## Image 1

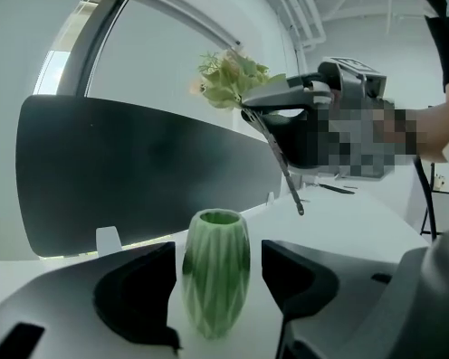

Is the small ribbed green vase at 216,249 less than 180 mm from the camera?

yep

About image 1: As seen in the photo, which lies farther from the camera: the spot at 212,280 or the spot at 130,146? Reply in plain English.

As for the spot at 212,280 and the spot at 130,146, the farther away is the spot at 130,146.

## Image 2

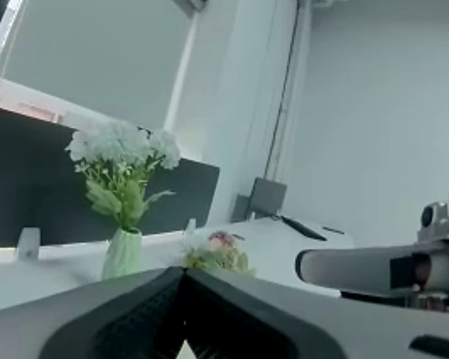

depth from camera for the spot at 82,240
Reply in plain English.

The distance from the camera to the spot at 82,240 comes out to 481 mm.

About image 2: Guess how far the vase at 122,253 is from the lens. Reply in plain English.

The distance from the camera to the vase at 122,253 comes out to 347 mm.

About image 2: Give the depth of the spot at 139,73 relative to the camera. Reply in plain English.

Relative to the camera, the spot at 139,73 sits at a depth of 817 mm.

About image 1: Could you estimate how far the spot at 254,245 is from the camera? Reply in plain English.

From the lens, the spot at 254,245 is about 261 mm away.

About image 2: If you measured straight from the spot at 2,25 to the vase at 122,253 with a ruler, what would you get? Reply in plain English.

Measured in 3D, the distance from the spot at 2,25 to the vase at 122,253 is 649 mm.

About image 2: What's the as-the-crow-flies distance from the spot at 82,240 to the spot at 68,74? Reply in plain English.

The 3D distance between the spot at 82,240 and the spot at 68,74 comes to 451 mm.

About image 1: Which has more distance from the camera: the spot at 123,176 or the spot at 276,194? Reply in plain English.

Between the spot at 276,194 and the spot at 123,176, the one lying at greater depth is the spot at 276,194.

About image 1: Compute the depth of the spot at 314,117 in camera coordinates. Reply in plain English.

Seen from the camera, the spot at 314,117 lies at a depth of 134 mm.

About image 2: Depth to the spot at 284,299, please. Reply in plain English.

The spot at 284,299 sits 88 mm from the camera.

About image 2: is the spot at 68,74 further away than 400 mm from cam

yep

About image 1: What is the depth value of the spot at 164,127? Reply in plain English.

The camera is separated from the spot at 164,127 by 229 mm.

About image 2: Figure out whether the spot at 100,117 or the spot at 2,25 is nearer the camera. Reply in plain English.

Comparing the spot at 2,25 and the spot at 100,117, the smaller distance from the camera belongs to the spot at 2,25.

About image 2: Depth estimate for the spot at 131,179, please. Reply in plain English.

From the look of it, the spot at 131,179 is 337 mm from the camera.

